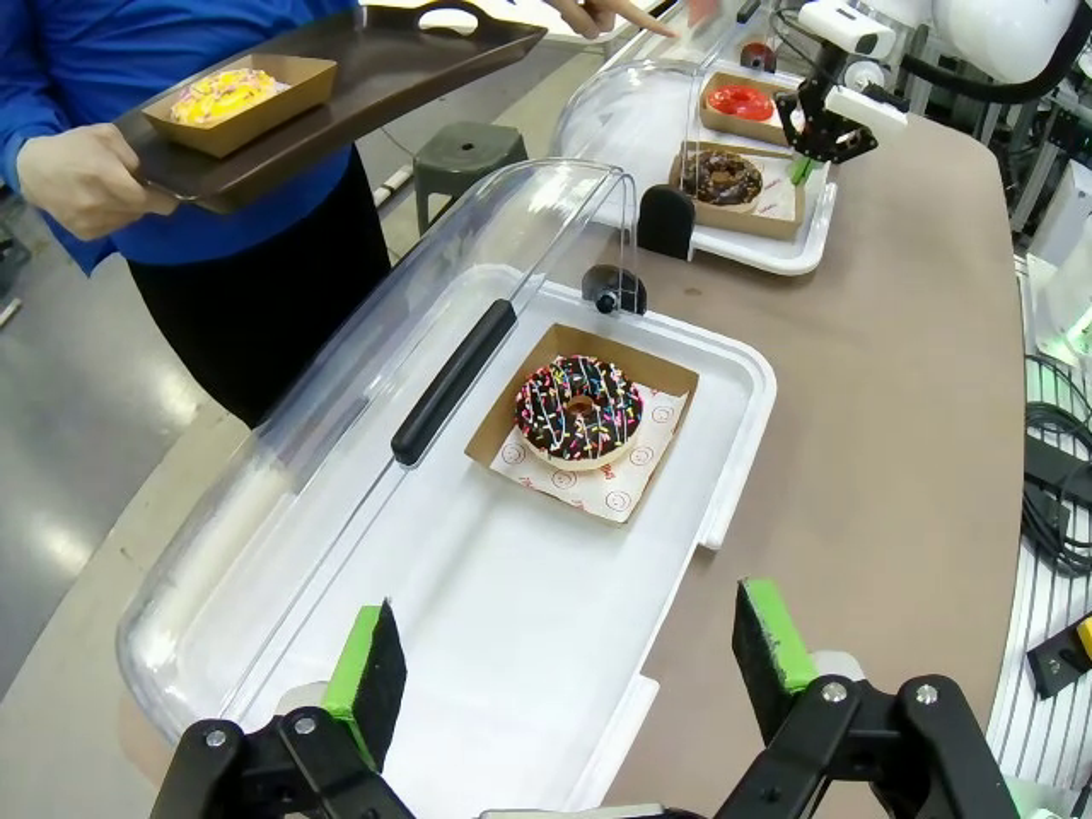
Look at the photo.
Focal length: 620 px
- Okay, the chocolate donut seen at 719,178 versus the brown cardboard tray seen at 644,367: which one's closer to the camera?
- The brown cardboard tray
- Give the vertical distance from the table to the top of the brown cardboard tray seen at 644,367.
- 3.0 centimeters
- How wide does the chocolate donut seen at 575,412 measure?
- 9.0 centimeters
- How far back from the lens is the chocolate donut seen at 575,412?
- 44.6 centimeters
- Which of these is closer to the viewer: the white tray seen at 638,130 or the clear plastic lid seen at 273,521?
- The clear plastic lid
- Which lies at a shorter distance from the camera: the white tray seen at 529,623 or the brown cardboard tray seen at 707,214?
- The white tray
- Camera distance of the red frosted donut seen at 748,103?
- 69.2 centimeters
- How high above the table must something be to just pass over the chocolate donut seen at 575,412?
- 4.4 centimeters
